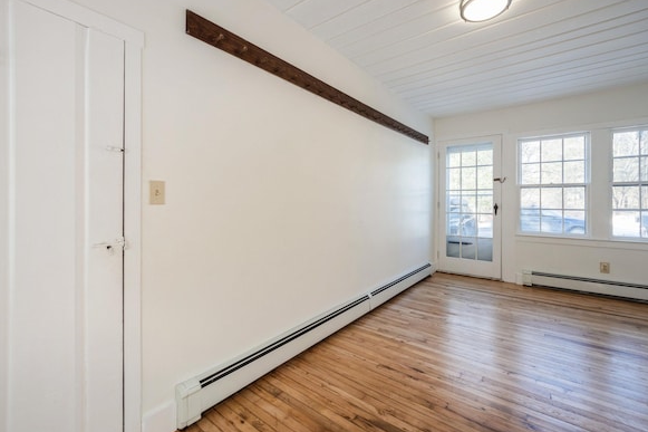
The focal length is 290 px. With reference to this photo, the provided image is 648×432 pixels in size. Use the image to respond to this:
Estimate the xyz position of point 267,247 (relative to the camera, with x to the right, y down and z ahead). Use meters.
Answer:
(-0.40, 0.22, 2.03)

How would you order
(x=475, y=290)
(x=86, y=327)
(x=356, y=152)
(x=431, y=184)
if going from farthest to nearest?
(x=431, y=184), (x=475, y=290), (x=356, y=152), (x=86, y=327)

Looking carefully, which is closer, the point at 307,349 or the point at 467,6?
the point at 467,6

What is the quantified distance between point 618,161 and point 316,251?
4.04 meters

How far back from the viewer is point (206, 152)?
165cm

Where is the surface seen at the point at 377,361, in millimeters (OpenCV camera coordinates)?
(412, 1108, 2233)

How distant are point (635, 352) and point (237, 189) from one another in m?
3.33

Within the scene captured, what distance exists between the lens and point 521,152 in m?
4.17

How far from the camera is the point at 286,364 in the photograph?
2189 mm

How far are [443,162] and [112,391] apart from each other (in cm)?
481

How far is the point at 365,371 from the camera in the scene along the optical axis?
210cm

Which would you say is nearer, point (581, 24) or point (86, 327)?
point (86, 327)

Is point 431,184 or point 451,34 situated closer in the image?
point 451,34

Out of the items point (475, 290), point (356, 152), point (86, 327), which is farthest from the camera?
point (475, 290)

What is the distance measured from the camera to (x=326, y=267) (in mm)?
2582

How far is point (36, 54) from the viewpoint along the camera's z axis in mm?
1112

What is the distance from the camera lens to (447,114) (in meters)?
4.51

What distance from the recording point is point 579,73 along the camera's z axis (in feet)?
9.76

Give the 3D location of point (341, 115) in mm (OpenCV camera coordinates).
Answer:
(171, -952, 2698)

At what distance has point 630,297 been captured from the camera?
136 inches

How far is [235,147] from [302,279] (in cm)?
115

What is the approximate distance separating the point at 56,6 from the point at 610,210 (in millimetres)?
5357

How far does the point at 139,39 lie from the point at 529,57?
10.4 ft
